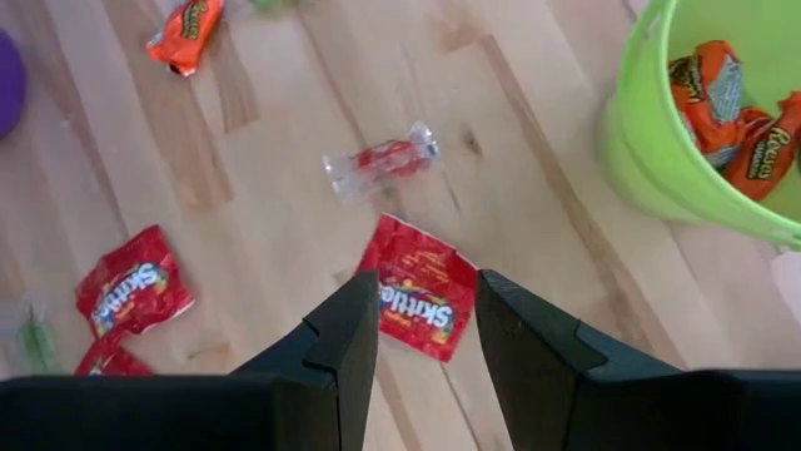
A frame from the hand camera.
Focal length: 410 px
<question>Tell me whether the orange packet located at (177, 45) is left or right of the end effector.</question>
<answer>left</answer>
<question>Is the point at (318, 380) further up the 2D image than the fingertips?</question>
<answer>no</answer>
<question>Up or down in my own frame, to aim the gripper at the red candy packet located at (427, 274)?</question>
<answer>down</answer>
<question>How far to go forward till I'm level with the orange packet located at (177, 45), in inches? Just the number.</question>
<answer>9.0</answer>
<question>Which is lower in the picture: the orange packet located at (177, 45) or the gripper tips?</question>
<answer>the gripper tips</answer>
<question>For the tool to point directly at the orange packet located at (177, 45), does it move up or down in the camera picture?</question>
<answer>up</answer>
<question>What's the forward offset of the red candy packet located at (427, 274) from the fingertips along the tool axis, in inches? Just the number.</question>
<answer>5.8</answer>
